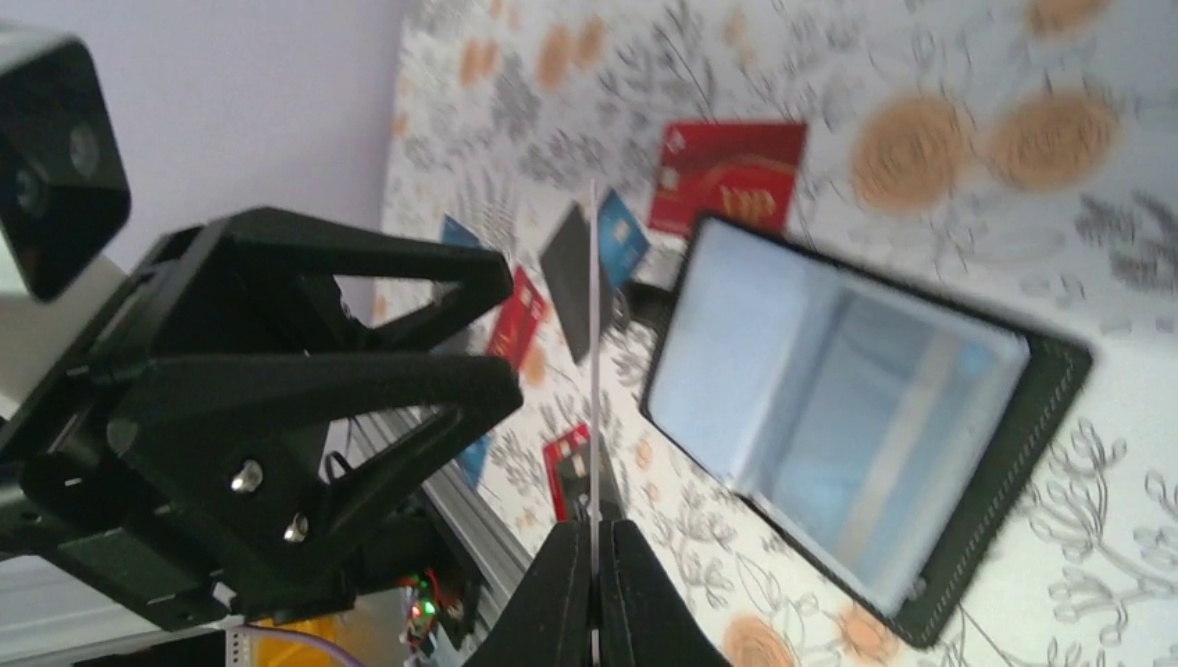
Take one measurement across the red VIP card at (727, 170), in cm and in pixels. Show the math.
Real size ~ 4.0 cm
Opposite edges: (727, 214), (728, 122)
Apparent size = sqrt((728 - 727)**2 + (214 - 122)**2) = 92 px
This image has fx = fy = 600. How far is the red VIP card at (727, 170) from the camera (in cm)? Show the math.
Distance from the camera = focal length * real size / apparent size = 600 * 4.0 / 92 = 26.1 cm
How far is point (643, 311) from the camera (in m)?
0.303
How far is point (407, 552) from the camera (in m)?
0.485
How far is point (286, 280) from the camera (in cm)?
17.3
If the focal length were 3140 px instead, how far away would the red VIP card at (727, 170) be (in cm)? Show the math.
Distance from the camera = focal length * real size / apparent size = 3140 * 4.0 / 92 = 136.5 cm
